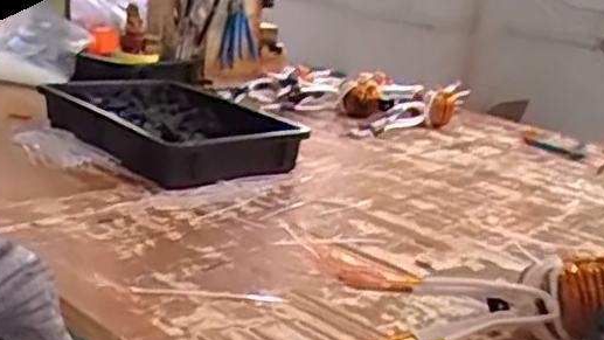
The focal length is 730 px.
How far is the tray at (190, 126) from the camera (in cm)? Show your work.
Edges: (43, 85), (286, 172)
Real size ≈ 39.0 cm
Size in the image = sqrt((286 - 43)^2 + (172 - 85)^2) = 258 px
Distance = focal length * real size / size in the image = 730 * 39.0 / 258 = 110.3 cm
